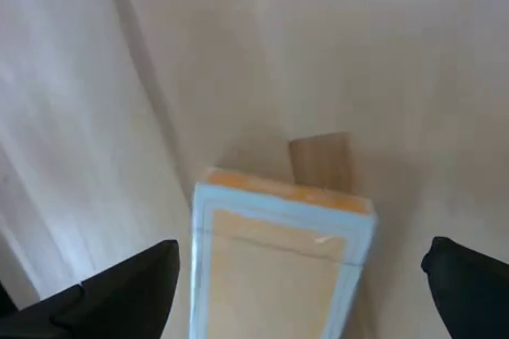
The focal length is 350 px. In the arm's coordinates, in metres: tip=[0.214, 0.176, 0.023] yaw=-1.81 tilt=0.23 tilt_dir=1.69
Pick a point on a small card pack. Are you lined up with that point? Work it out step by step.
Small card pack: pixel (280, 277)
Spot straight below the gripper: (308, 225)
Gap right in the image ≈ -0.010 m
Gap up in the image ≈ -0.026 m
Image right, in the arm's axes = (cos(yaw), sin(yaw)) = (cos(-1.81), sin(-1.81)) = (-0.237, -0.972)
Image up, in the arm's axes = (-sin(yaw), cos(yaw)) = (0.972, -0.237)
Move = gap right · image right + gap up · image up = -0.010 · (-0.237, -0.972) + (-0.026) · (0.972, -0.237) = (-0.023, 0.016) m
Goal = tip + move = (0.214, 0.176) + (-0.023, 0.016) = (0.191, 0.192) m
Distance to move = √((-0.023)² + 0.016²) = 0.028 m
Lined up (within 0.02 m)? 0.028 ≥ 0.02, so no
